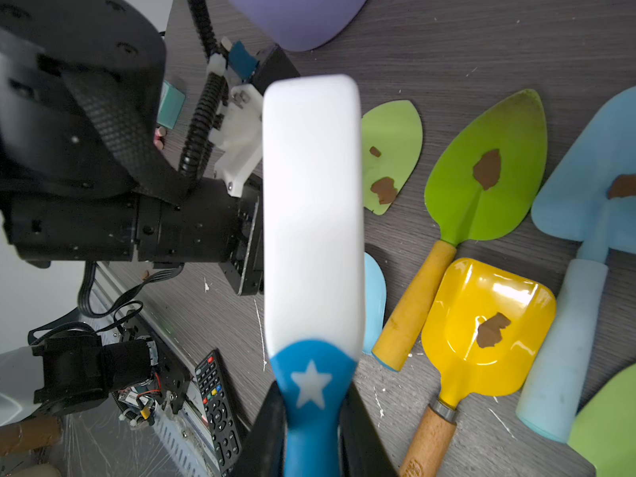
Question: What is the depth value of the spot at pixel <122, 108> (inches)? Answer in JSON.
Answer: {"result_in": 3.7}

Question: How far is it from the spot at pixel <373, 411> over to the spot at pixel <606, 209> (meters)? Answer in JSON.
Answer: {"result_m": 0.220}

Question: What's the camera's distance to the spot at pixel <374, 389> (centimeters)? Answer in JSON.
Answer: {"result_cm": 24.0}

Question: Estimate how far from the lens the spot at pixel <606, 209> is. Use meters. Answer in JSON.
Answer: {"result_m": 0.169}

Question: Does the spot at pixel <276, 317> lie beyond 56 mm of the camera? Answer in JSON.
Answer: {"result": true}

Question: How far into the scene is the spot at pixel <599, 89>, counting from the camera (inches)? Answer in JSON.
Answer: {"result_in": 7.1}

